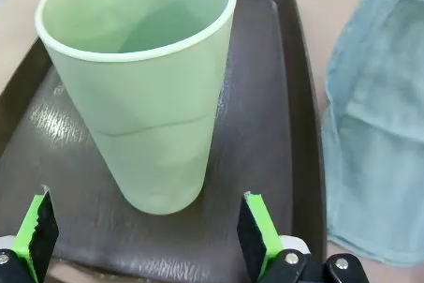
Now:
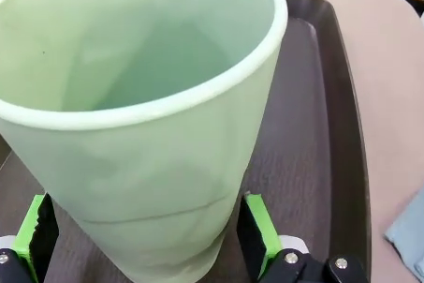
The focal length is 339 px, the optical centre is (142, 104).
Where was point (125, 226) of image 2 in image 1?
[144, 132]
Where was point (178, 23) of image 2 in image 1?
[168, 4]
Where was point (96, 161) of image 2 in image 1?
[135, 79]
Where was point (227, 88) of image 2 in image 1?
[203, 36]
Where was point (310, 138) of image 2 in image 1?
[272, 92]
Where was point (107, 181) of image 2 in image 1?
[138, 93]
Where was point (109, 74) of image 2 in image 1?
[120, 40]
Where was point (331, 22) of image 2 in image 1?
out of view
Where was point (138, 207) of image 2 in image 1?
[153, 113]
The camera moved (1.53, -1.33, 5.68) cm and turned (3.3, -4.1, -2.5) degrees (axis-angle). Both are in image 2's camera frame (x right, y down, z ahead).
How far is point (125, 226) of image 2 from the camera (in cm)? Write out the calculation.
Same point in image 1: (144, 132)
Lens distortion: too large to triangulate
Estimated depth ≈ 9.2 cm
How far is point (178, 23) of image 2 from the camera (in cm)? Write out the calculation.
Same point in image 1: (168, 4)
Lens distortion: small
Without the rotation = (168, 4) rotated by (-3.3, 4.1, 2.5) degrees = (196, 26)
Shift in x = 196 − 178 = 18 px
Pixels from centre = 196 − 142 = 54 px
Depth = (focal length × move right − pixels from centre × move ahead) ÷ shift = (339 × 1.53 − 54 × 5.68) ÷ 18 = (518.67 − 306.72) ÷ 18 = 211.95 ÷ 18 = 11.8 cm
